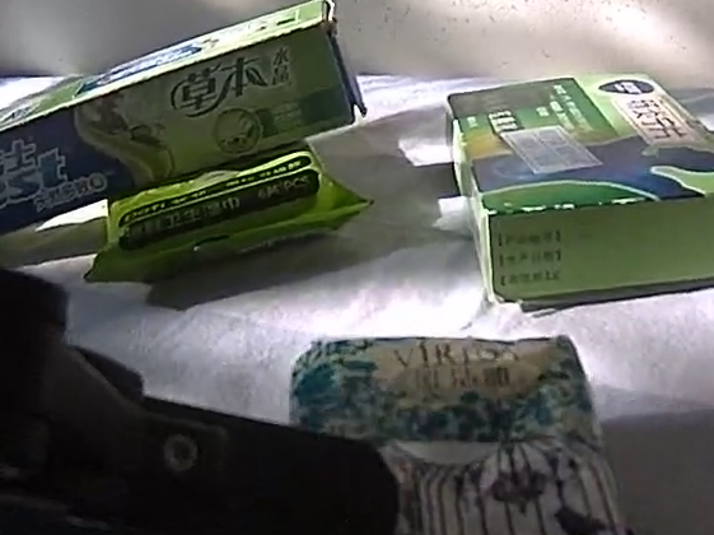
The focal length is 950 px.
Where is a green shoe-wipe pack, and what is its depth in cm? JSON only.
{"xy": [285, 198], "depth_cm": 29.6}
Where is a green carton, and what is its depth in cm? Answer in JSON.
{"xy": [589, 181], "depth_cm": 25.4}
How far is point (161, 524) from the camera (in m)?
0.12
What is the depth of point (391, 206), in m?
0.32
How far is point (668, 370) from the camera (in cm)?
22.4
